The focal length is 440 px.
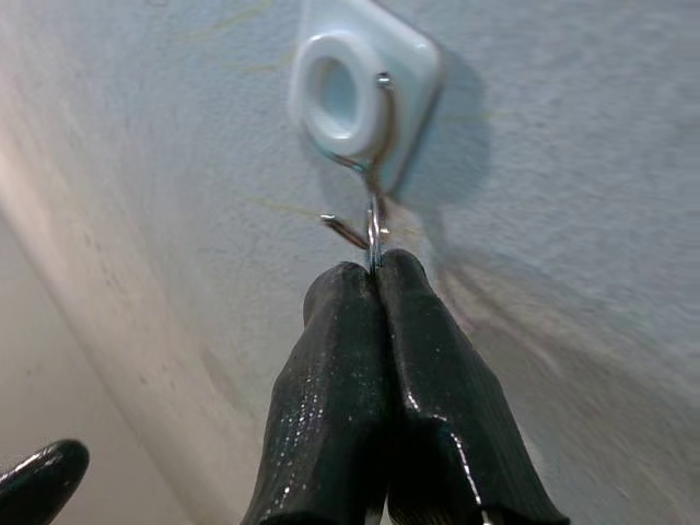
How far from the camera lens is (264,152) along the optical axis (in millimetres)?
157

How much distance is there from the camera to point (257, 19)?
12.7 cm

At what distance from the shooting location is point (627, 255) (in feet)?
0.276

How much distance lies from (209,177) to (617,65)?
0.162 m

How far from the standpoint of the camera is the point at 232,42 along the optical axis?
0.460ft

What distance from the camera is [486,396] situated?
0.061 metres

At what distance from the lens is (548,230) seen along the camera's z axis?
0.094 m

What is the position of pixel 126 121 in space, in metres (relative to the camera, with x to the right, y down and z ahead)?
(-0.119, -0.072, 0.239)

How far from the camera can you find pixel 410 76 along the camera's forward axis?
0.096 m

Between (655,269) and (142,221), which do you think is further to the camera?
(142,221)

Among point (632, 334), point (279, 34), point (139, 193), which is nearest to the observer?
point (632, 334)

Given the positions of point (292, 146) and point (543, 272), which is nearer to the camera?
point (543, 272)

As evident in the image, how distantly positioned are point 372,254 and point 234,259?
0.358 ft

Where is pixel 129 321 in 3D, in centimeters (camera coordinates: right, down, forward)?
(-24.4, 7.3, 49.8)

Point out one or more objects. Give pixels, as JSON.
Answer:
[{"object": "key ring", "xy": [374, 234]}]

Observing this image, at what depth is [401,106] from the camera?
0.334 feet

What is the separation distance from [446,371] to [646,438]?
6.8 cm

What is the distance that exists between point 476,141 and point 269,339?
16.3 cm
